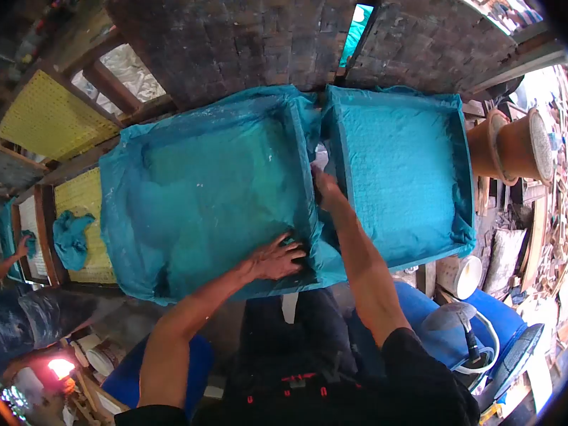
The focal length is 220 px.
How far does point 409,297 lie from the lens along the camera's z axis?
997 millimetres

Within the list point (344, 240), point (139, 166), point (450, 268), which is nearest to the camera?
point (344, 240)

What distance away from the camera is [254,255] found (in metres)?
0.546

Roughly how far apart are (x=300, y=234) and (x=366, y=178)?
25.1 cm

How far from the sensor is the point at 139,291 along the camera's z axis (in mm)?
518

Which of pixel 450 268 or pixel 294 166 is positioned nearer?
pixel 294 166

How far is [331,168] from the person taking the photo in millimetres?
624

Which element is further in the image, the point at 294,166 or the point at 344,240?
the point at 294,166

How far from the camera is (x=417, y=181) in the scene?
608 mm

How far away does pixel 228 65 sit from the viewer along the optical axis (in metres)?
0.422

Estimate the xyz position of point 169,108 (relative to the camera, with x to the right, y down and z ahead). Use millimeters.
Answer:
(-372, -343, 576)

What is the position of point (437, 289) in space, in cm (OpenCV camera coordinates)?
(120.2, 59.1, 130.2)

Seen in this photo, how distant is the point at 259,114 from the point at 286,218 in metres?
0.303

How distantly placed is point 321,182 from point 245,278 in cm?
29.3

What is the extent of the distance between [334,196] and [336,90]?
30.0 cm

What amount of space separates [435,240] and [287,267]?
1.711 feet

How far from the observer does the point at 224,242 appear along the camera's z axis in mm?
578

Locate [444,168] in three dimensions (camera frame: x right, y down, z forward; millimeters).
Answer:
(576, -156, 607)

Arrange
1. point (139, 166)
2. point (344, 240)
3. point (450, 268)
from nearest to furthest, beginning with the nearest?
point (344, 240)
point (139, 166)
point (450, 268)

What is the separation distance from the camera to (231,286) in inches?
17.70

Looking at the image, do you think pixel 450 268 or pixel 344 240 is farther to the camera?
pixel 450 268

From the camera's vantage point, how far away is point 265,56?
0.418 meters

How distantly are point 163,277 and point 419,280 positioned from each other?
1.535 metres
